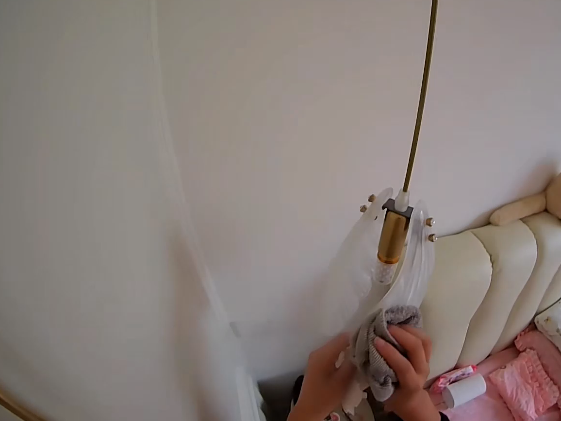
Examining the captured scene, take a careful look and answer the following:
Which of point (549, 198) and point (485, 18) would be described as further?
point (549, 198)

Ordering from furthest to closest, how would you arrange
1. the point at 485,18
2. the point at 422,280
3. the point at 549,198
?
the point at 549,198
the point at 485,18
the point at 422,280

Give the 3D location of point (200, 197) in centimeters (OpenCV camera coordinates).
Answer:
(-15.5, -2.2, 56.2)

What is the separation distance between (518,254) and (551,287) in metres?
0.35

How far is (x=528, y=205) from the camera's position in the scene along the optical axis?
0.61 metres

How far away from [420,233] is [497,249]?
46.9cm

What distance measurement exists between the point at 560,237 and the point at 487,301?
30.3 cm

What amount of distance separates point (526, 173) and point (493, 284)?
31.7 centimetres

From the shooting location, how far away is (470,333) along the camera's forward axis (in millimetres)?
676

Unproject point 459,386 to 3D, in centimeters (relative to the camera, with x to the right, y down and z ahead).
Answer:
(50.4, 55.3, 66.9)

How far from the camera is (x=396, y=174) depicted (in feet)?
1.92

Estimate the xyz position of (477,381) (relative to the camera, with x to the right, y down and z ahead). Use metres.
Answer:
(0.566, 0.551, 0.660)

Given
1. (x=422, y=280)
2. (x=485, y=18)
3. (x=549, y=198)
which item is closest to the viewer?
(x=422, y=280)

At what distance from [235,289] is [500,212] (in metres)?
0.69

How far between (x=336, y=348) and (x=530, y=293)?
0.74m

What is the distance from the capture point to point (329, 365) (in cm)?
31.3

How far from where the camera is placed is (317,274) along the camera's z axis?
0.70 meters

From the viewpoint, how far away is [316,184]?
585 millimetres

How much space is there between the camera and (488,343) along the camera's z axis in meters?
0.72

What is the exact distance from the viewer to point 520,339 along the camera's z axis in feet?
2.42

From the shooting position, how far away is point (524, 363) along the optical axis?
0.67 metres

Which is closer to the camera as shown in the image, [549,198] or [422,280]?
[422,280]
